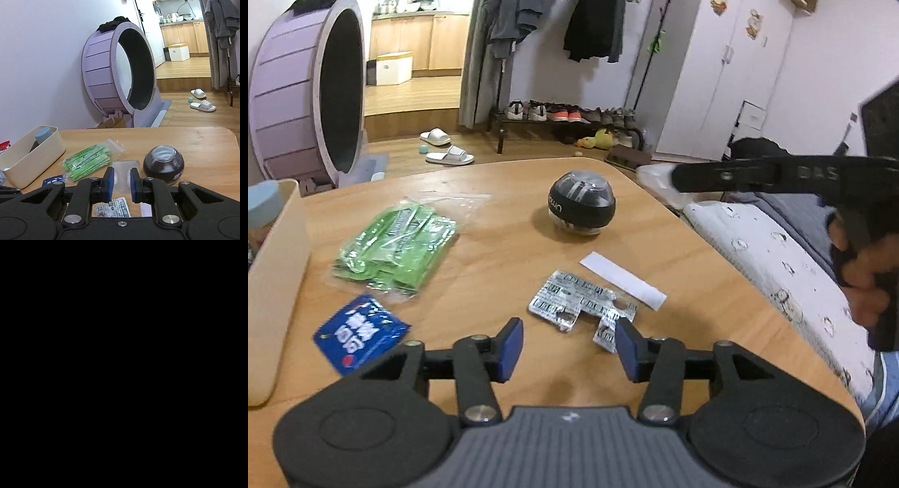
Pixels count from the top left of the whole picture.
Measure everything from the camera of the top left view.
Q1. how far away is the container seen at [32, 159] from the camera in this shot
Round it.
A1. The estimated depth of the container seen at [32, 159] from the camera is 36 cm.

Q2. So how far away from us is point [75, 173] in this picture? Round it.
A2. Relative to the camera, point [75, 173] sits at a depth of 34 cm.

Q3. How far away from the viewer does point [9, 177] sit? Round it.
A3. The range from the camera to point [9, 177] is 31 cm.

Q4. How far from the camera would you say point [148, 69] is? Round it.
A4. Point [148, 69] sits 165 cm from the camera.

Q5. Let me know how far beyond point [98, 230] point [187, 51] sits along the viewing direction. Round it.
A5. Behind point [98, 230], at a greater camera distance, sits point [187, 51], by 276 cm.

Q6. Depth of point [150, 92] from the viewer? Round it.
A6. The distance between the camera and point [150, 92] comes out to 162 cm.

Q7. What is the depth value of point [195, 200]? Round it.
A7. Point [195, 200] appears at a camera distance of 7 cm.

